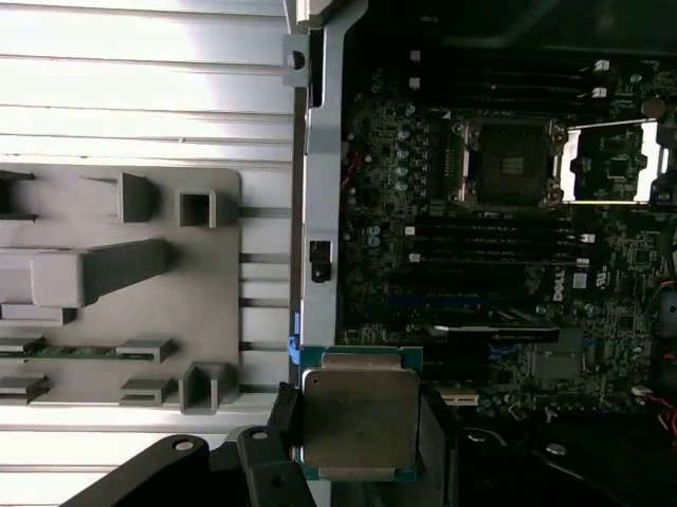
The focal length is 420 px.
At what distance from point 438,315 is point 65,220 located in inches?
12.47

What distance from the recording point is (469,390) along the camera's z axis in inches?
14.15

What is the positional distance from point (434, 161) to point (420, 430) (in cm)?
24.6

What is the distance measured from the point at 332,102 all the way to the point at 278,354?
23.8 centimetres

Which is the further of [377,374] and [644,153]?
[644,153]

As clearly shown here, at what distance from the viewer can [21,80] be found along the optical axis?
1.119ft

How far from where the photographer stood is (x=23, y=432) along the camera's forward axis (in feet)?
1.226

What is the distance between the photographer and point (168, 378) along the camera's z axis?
36.6cm

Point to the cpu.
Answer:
(360, 415)

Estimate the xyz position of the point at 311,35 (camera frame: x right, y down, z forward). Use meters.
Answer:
(-0.012, -0.110, 0.202)

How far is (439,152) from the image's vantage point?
1.128 feet

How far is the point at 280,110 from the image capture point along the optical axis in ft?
1.150

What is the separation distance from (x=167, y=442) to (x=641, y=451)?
38.8 cm

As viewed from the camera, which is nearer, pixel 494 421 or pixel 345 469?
pixel 345 469

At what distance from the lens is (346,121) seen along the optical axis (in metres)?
0.340

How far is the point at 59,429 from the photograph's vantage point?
37.4 centimetres

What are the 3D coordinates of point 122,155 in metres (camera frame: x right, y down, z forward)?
(-0.180, -0.089, 0.351)

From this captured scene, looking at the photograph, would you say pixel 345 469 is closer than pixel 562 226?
Yes
